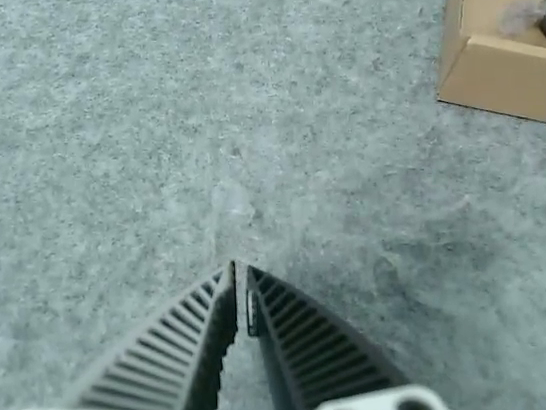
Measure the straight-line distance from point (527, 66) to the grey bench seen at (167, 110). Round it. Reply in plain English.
In the real scene, point (527, 66) and the grey bench seen at (167, 110) are separated by 7 in, point to point.
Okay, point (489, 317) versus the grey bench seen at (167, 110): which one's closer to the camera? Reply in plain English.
Weighing point (489, 317) against the grey bench seen at (167, 110) for camera distance, the nearer is point (489, 317).
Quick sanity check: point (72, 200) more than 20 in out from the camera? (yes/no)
no
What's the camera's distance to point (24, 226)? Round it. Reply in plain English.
In camera coordinates, point (24, 226) has a depth of 8 in.
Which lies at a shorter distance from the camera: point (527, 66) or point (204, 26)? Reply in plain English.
Point (527, 66) and point (204, 26) differ in depth, and the closer of them is point (527, 66).
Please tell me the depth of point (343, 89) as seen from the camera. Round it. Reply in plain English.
Point (343, 89) lies at roughly 9 in from the camera.
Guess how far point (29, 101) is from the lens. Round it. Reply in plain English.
In camera coordinates, point (29, 101) has a depth of 9 in.
